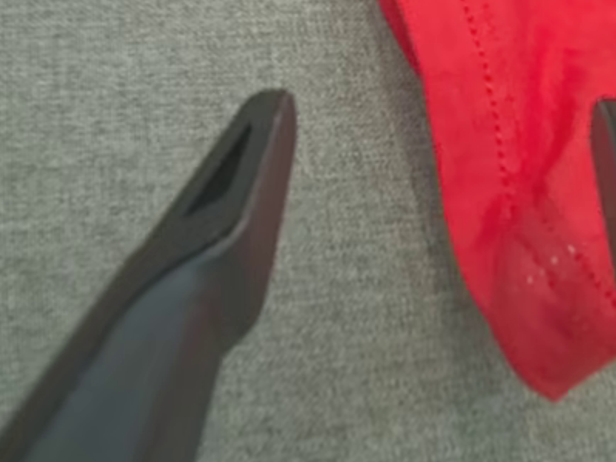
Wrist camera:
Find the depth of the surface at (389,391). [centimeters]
12.6

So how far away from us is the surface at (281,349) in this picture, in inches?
5.0

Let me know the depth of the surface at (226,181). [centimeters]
9.3

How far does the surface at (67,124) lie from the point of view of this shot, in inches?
5.1

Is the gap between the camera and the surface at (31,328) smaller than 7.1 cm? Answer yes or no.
No

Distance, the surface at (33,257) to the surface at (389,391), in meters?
0.059

